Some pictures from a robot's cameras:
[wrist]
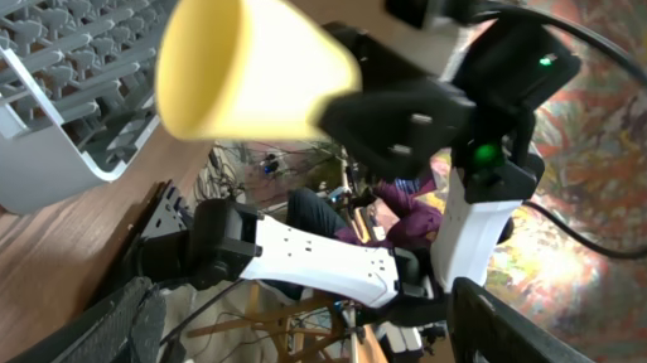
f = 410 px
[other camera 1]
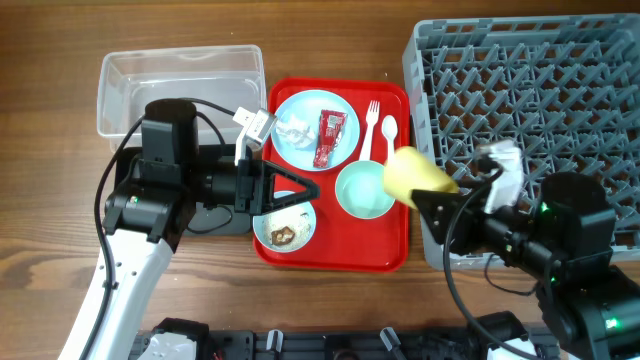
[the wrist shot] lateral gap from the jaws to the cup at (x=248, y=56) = 2.2 centimetres to the left
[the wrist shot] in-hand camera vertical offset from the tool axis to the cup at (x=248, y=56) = 3.5 centimetres up
